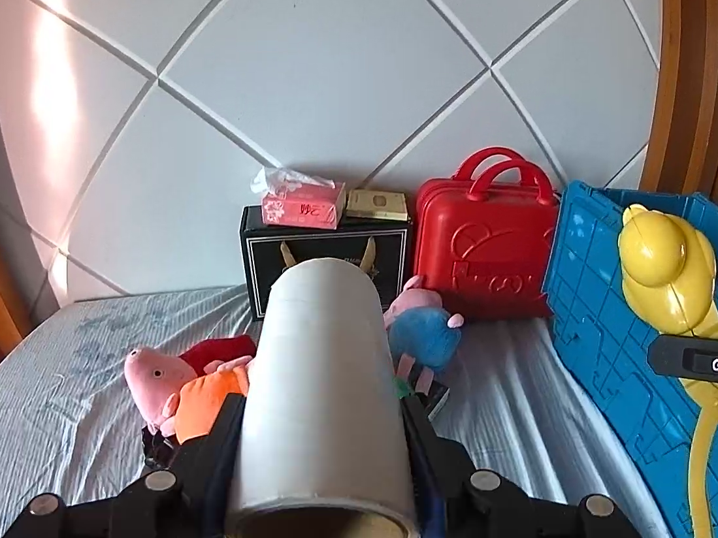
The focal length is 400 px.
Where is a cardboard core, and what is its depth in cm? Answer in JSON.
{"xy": [320, 403], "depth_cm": 9.2}
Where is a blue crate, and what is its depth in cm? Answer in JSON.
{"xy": [614, 331], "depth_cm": 41.5}
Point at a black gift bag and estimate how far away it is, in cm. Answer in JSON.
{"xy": [268, 259], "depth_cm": 65.1}
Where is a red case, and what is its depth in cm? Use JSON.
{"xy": [483, 253], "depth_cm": 60.2}
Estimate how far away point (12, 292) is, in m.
0.707
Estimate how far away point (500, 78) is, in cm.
61.6
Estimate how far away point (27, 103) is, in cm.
54.3
